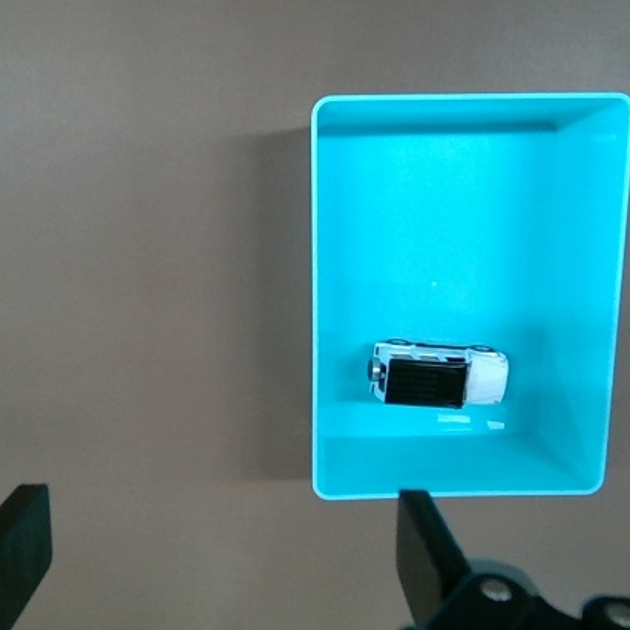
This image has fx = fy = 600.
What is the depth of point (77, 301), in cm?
55.0
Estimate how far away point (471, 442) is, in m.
0.554
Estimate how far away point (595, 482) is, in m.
0.468
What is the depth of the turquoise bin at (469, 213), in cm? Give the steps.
Actual size ≈ 24.8 cm
Opposite edges: (314, 297), (619, 295)
Apparent size = sqrt((619 - 314)^2 + (297 - 295)^2) = 305 px
Depth = focal length * actual size / apparent size = 600 * 24.8 / 305 = 48.8 cm
